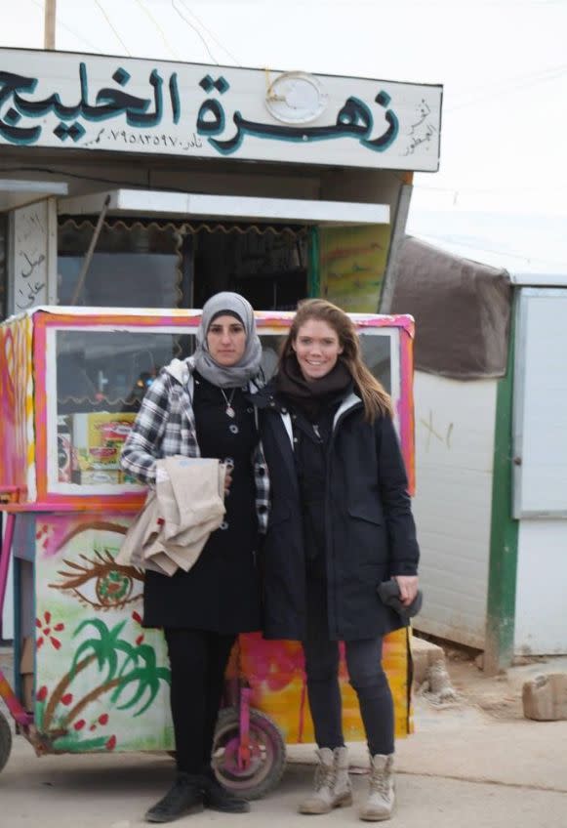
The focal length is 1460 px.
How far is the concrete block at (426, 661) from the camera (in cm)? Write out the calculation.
Edge pixels: (413, 635), (417, 687)
Actual size ≈ 26.9 cm
Size in the image = √((417 - 413)² + (687 - 635)²) = 52 px
Distance = focal length · actual size / size in the image = 1460 · 26.9 / 52 = 755.3 cm
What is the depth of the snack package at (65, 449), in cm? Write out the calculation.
Edge pixels: (64, 415), (64, 483)
Actual size ≈ 24.4 cm
Size in the image = 483 - 415 = 68 px
Distance = focal length · actual size / size in the image = 1460 · 24.4 / 68 = 523.9 cm
